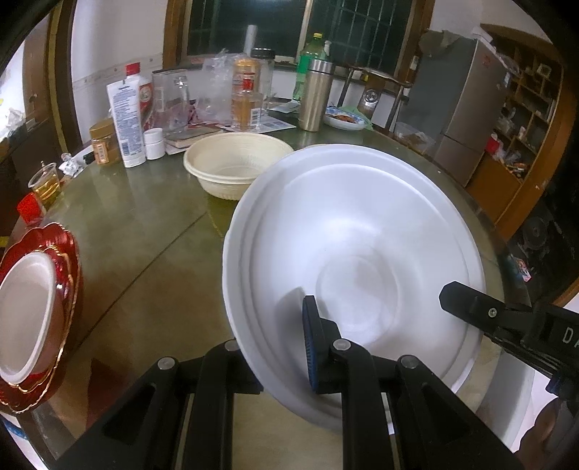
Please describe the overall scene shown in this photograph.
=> A black gripper is positioned at a large white bowl above a dining table. Other dishes, bottles and jars are spread over the table, particularly towards its far end. Wooden chairs stand around the table, and a brick wall is visible in the background.
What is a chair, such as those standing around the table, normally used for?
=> A chair is normally used for a person to sit on.
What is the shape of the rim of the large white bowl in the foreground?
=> Round
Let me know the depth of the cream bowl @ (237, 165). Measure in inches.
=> 13 inches
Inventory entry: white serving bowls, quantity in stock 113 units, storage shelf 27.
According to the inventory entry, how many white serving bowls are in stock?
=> The inventory entry states that 113 units are in stock.
